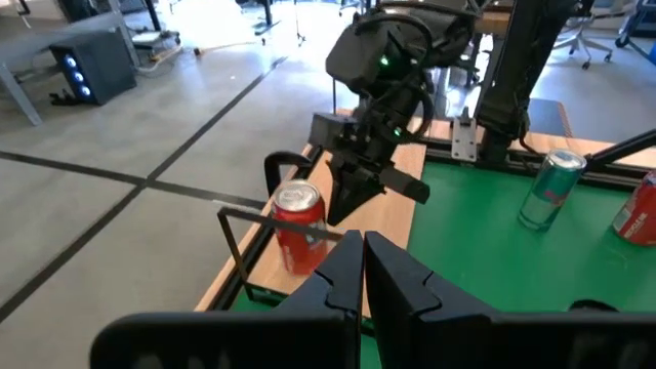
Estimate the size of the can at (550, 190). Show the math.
Physical size ~ 14.4 cm
Edge pixels: (531, 229), (570, 151)
Size in the image = sqrt((570 - 531)**2 + (229 - 151)**2) = 87 px
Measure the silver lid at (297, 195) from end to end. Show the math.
Physical size ~ 5.3 cm
Edge pixels: (275, 195), (319, 195)
Size in the image = 319 - 275 = 44 px
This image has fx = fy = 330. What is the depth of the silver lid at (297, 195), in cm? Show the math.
Depth = focal length * physical size / size in the image = 330 * 5.3 / 44 = 39.8 cm
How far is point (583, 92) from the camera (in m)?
2.974
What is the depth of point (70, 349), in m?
1.261
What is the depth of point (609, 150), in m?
0.623
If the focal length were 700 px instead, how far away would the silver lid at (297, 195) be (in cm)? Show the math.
Depth = focal length * physical size / size in the image = 700 * 5.3 / 44 = 84.3 cm
